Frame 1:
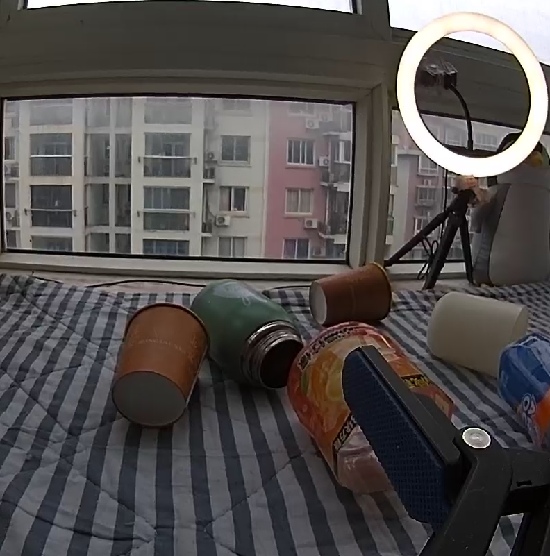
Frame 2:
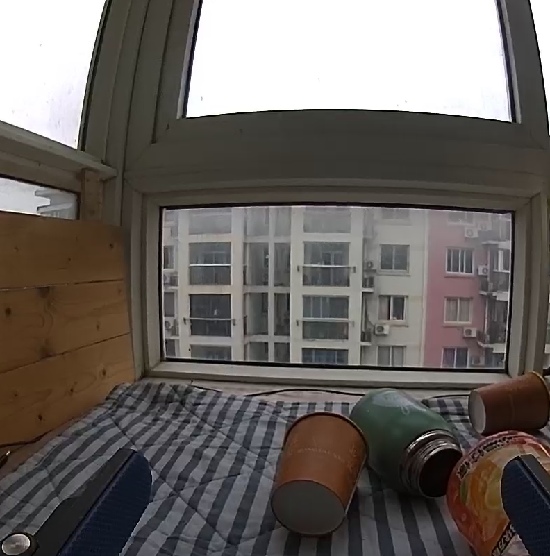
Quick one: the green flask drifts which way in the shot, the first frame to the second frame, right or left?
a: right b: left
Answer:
a
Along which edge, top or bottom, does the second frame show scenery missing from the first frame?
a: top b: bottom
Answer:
a
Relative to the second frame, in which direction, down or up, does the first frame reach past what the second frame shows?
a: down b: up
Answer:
a
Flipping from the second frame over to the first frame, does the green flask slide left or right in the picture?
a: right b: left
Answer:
b
